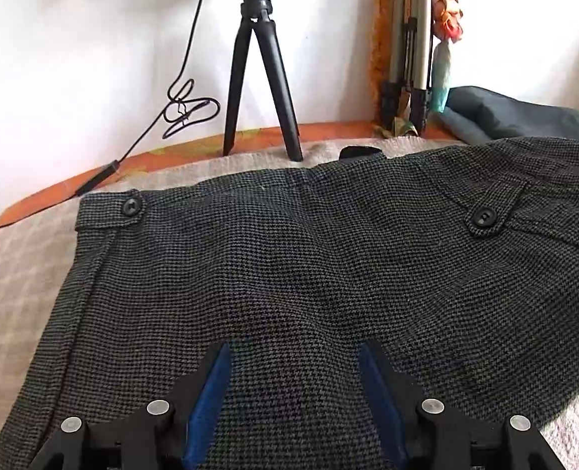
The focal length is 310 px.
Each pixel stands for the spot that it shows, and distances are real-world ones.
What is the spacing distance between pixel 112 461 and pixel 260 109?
16.31 inches

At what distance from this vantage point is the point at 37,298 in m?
0.200

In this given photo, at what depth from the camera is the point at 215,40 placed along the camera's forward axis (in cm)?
32.6

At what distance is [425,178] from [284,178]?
11.1 cm

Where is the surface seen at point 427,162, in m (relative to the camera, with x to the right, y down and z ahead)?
(0.112, -0.062, 0.231)

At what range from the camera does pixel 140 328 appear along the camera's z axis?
16.1 centimetres

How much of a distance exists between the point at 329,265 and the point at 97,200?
0.186m

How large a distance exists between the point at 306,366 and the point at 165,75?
1.252 feet

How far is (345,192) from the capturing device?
228mm

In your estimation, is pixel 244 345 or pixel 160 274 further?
pixel 160 274

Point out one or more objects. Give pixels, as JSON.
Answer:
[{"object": "beige checked bed cover", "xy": [1, 311]}]

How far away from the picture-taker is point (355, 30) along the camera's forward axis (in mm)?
341

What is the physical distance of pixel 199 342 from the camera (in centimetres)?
14.7

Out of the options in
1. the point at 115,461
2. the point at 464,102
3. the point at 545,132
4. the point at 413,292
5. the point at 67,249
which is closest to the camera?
the point at 115,461

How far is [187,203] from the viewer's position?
22.1cm

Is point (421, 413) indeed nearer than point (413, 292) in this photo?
Yes

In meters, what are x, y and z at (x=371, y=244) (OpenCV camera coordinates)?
(0.053, 0.005, 0.195)

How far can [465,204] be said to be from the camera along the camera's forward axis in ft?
0.654
